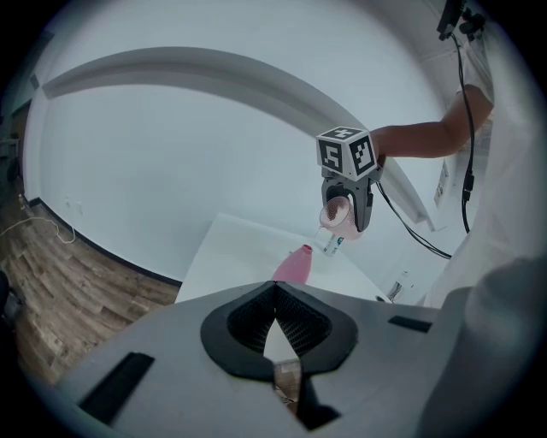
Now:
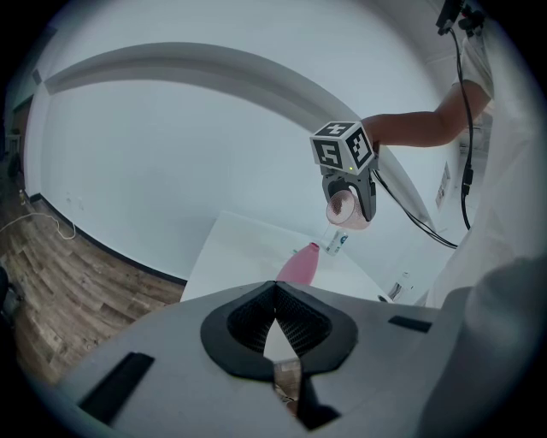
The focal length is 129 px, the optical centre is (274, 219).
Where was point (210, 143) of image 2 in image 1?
[206, 146]
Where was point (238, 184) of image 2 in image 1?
[233, 186]
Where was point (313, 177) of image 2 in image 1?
[309, 178]
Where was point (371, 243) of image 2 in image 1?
[369, 243]
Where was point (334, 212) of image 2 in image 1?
[328, 217]
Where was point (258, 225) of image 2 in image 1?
[254, 227]
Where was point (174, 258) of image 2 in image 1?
[172, 261]
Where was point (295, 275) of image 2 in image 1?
[290, 277]
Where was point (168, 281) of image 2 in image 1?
[167, 283]
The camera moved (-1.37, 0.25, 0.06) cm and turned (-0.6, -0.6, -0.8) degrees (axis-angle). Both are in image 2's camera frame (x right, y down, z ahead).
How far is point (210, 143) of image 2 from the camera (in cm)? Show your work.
Match in image 1: (206, 146)
Lens distortion: too large to triangulate
Depth: about 55.5 cm
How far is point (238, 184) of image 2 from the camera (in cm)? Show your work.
Match in image 1: (233, 186)
Lens distortion: small
With the camera's turn undone = (233, 186) rotated by (0.6, 0.6, 0.8) degrees = (235, 184)
Shift in x = 235 - 238 = -3 px, too small to triangulate
Depth: about 65.6 cm
